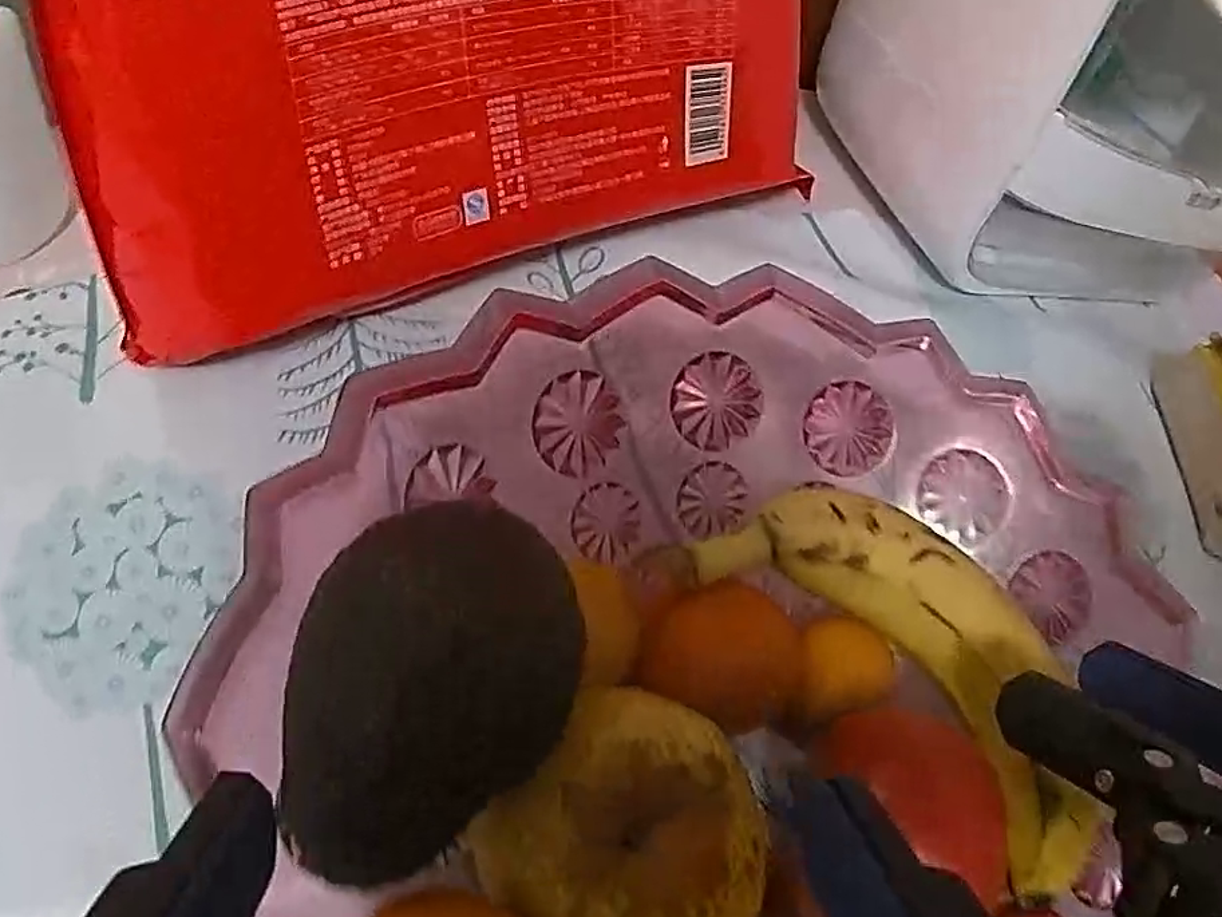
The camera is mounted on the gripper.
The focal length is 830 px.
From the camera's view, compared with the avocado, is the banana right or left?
right
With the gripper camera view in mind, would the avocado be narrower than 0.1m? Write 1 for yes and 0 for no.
1
